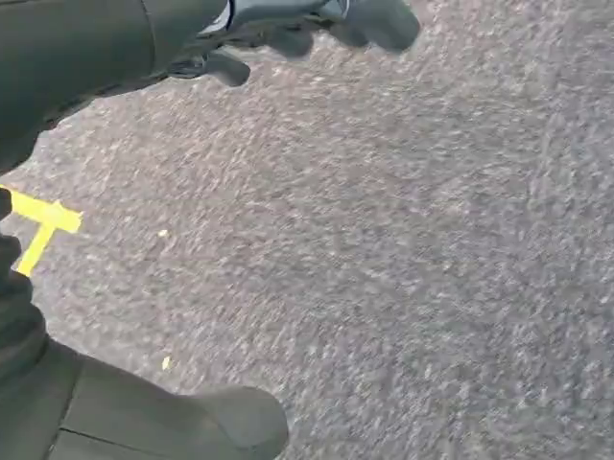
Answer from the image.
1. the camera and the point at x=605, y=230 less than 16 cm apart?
No.
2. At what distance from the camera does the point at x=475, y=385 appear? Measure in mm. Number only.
374
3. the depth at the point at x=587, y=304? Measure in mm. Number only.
367
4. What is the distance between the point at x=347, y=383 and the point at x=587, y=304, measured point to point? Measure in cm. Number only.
22.7
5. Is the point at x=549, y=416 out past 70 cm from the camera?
No.
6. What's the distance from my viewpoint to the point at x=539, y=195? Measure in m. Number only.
0.389
